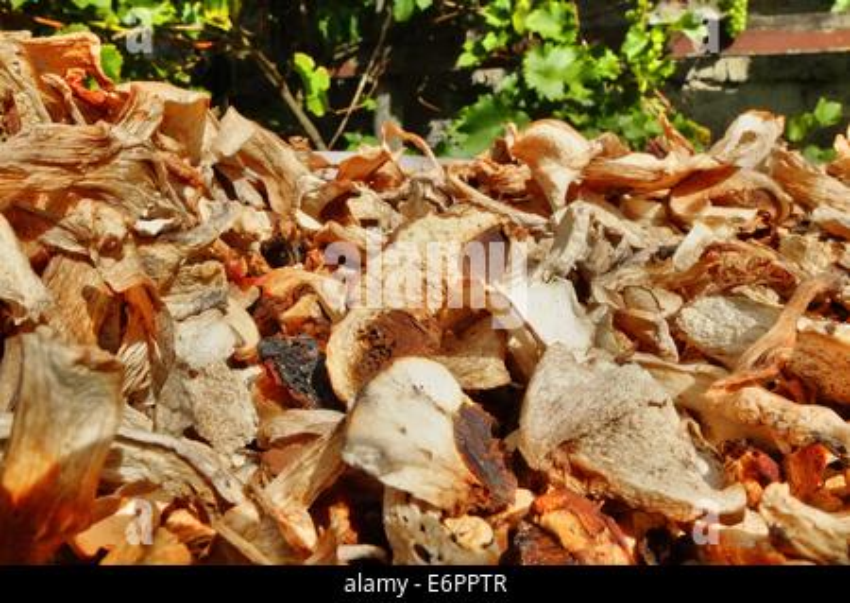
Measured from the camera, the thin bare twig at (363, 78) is 1.53 m away.
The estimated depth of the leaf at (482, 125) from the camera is 1.42 m.
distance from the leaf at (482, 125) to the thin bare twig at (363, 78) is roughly 0.17 m
